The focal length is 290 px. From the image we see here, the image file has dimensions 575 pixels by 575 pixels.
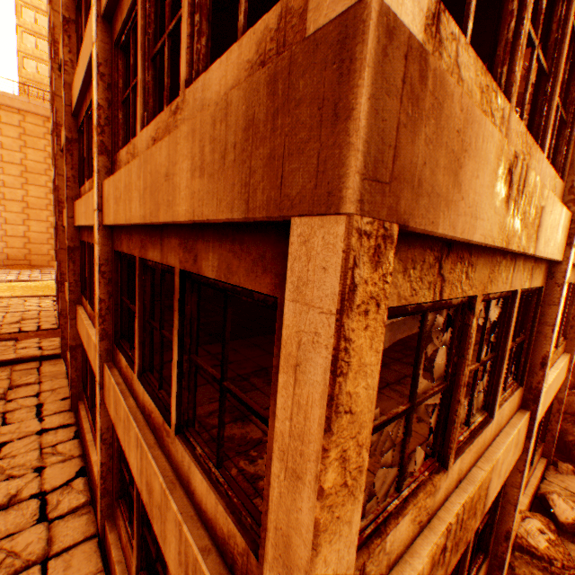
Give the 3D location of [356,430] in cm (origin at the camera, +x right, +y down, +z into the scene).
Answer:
(29, 60, 121)

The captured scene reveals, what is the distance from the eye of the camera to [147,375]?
366 cm

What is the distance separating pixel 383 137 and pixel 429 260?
0.90 m

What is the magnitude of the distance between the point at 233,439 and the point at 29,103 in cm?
4562

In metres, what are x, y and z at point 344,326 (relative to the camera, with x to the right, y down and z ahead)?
(0.21, 0.14, 1.04)

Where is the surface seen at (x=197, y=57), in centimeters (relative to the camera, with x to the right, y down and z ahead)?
(-71, -180, 226)

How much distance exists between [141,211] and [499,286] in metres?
3.57

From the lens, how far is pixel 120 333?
15.8 ft

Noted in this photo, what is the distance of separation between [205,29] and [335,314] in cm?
256

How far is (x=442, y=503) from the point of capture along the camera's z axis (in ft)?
8.57

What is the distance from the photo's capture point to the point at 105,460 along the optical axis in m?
5.21

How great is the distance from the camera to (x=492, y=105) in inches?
75.8

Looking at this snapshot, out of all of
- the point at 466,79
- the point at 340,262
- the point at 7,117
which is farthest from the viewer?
the point at 7,117

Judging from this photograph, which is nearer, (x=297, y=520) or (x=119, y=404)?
(x=297, y=520)

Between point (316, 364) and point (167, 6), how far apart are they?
367 cm

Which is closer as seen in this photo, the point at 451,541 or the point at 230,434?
the point at 451,541

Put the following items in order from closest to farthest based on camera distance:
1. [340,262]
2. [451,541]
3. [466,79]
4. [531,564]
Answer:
1. [340,262]
2. [466,79]
3. [451,541]
4. [531,564]

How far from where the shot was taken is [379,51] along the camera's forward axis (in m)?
0.93

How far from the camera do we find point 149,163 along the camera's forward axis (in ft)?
8.68

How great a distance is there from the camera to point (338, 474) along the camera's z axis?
1.17 m

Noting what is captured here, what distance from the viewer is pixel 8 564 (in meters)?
4.79

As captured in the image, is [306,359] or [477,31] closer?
[306,359]

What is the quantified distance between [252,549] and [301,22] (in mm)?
2826
